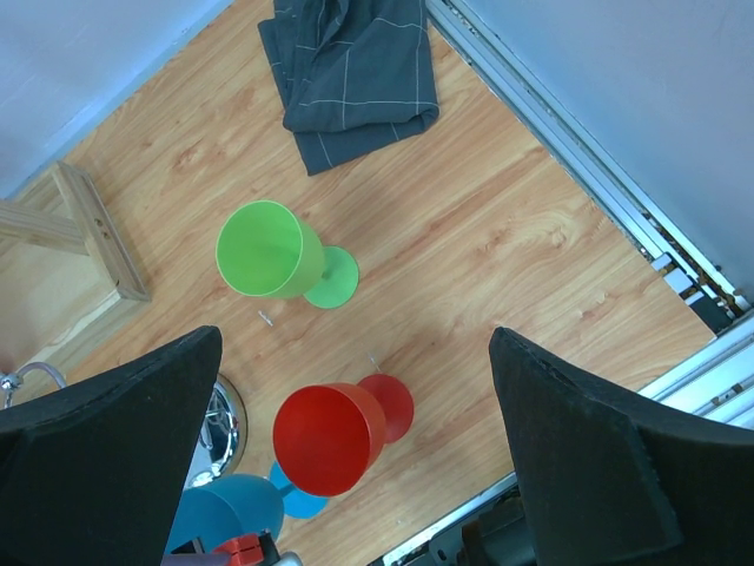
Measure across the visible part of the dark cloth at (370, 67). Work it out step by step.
Physical size ≈ 19.5 cm
Opposite edges: (279, 91), (430, 52)
Size in pixels = √((430 − 279)² + (91 − 52)²) = 156 px
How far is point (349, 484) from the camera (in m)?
0.341
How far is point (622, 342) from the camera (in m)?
0.452
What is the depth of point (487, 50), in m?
0.551
